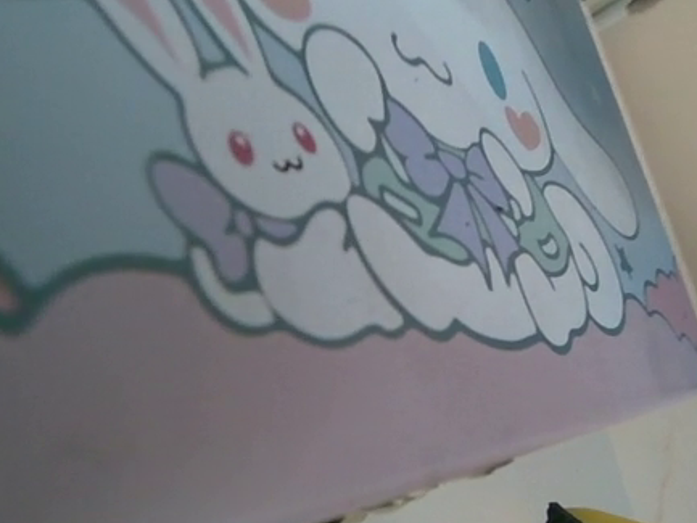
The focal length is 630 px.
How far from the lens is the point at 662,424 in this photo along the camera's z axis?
31.2cm

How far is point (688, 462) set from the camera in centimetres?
31.9

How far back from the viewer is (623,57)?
0.603 meters

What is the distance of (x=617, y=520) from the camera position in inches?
3.17

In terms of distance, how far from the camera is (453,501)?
164mm

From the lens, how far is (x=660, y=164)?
22.35 inches

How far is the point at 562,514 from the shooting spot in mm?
83

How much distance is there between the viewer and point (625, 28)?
605mm
